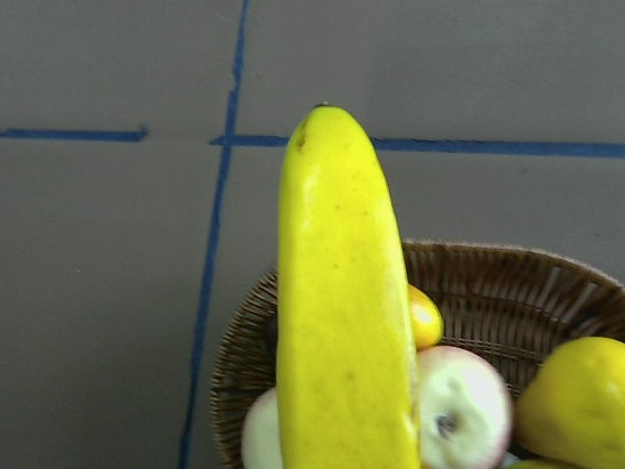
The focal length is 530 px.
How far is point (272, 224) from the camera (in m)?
0.442
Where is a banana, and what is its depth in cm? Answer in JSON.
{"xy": [346, 354], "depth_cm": 11.8}
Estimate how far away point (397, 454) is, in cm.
11.4
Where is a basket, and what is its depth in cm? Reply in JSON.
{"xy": [511, 302], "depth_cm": 36.5}
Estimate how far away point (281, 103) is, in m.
0.456
